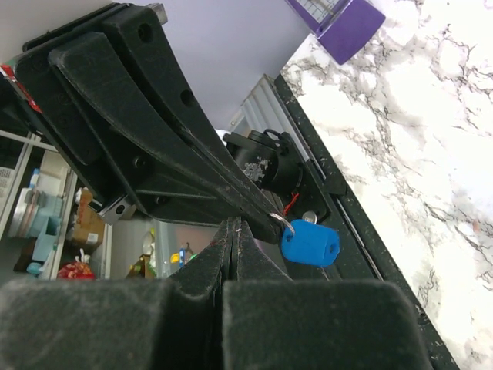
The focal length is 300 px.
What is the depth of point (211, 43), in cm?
60.9
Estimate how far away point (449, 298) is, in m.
0.30
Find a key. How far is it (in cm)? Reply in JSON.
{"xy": [313, 246], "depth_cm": 14.8}
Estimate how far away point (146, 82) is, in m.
0.13
